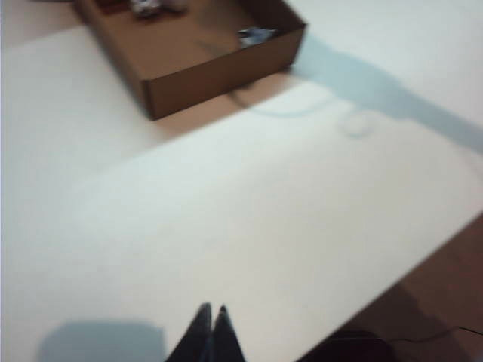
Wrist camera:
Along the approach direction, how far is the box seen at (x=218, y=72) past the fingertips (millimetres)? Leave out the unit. 322
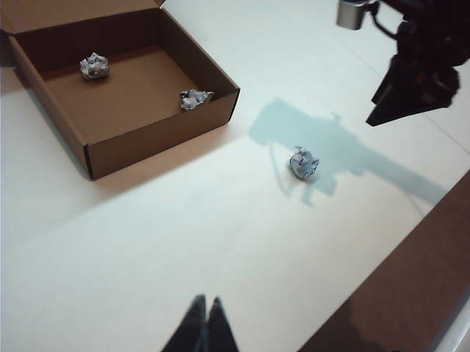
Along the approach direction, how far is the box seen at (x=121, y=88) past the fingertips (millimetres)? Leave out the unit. 405
